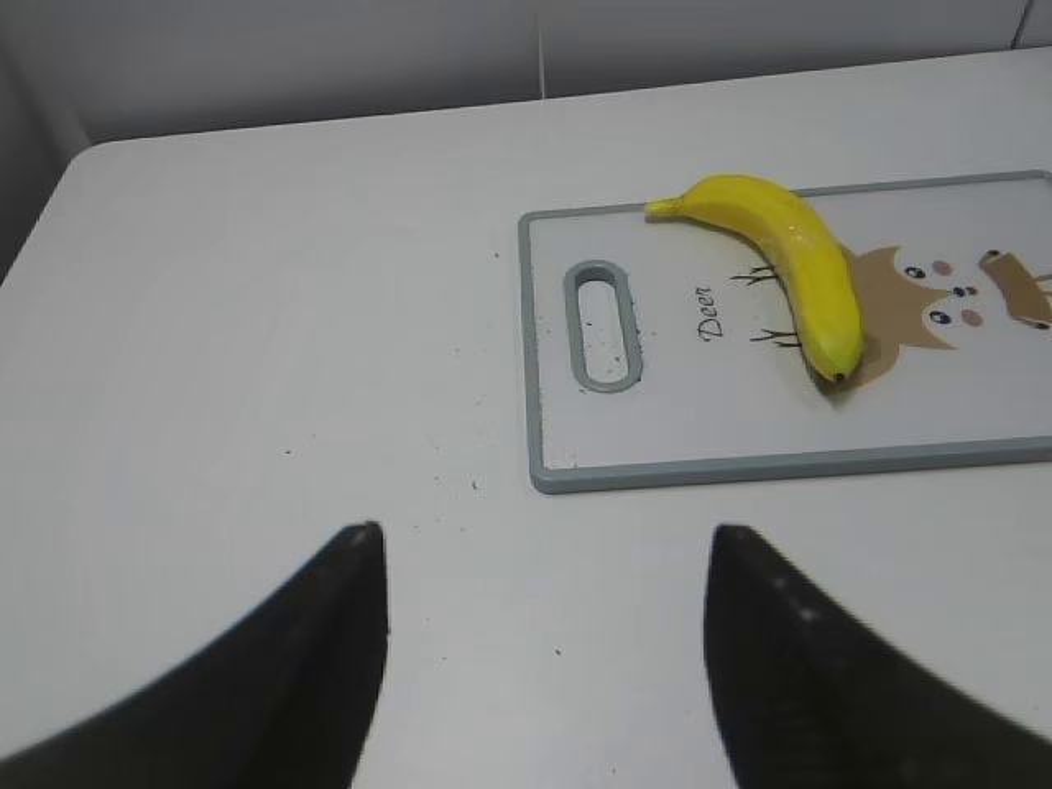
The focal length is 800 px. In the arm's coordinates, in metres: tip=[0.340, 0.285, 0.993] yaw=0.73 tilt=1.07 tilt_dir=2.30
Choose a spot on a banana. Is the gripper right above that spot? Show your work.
Banana: at (750, 206)
Going straight down, the gripper lands: below the image
Error right in the image ≈ 0.132 m
Error up in the image ≈ 0.350 m
Image right, in the arm's axes = (cos(yaw), sin(yaw)) = (cos(0.73), sin(0.73)) = (0.745, 0.667)
Image up, in the arm's axes = (-sin(yaw), cos(yaw)) = (-0.667, 0.745)
Move = error right × image right + error up × image up = 0.132 × (0.745, 0.667) + 0.350 × (-0.667, 0.745) = (-0.135, 0.349) m
New position = tip + move = (0.340, 0.285) + (-0.135, 0.349) = (0.205, 0.634) m
Length of the move = √((-0.135)² + 0.349²) = 0.374 m
Lined up (within 0.02 m)? 0.374 ≥ 0.02, so no
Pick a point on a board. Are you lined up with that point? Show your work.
Board: at (669, 377)
Going straight down, the gripper lands: below the image
Error right in the image ≈ 0.076 m
Error up in the image ≈ 0.238 m
Image right, in the arm's axes = (cos(yaw), sin(yaw)) = (cos(0.73), sin(0.73)) = (0.745, 0.667)
Image up, in the arm's axes = (-sin(yaw), cos(yaw)) = (-0.667, 0.745)
Move = error right × image right + error up × image up = 0.076 × (0.745, 0.667) + 0.238 × (-0.667, 0.745) = (-0.102, 0.228) m
New position = tip + move = (0.340, 0.285) + (-0.102, 0.228) = (0.238, 0.513) m
Length of the move = √((-0.102)² + 0.228²) = 0.250 m
Lined up (within 0.02 m)? 0.250 ≥ 0.02, so no
